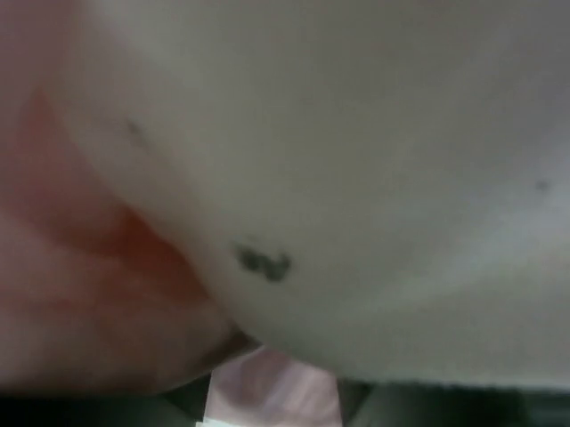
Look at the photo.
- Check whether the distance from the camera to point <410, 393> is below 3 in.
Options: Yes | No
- Yes
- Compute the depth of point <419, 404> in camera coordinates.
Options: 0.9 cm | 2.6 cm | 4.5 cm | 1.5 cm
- 4.5 cm
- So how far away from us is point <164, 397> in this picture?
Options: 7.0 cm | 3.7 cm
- 7.0 cm
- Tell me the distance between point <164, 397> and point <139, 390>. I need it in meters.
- 0.010 m
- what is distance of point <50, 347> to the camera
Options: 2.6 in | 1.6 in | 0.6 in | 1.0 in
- 1.6 in
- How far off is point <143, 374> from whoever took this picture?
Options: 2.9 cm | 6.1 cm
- 6.1 cm
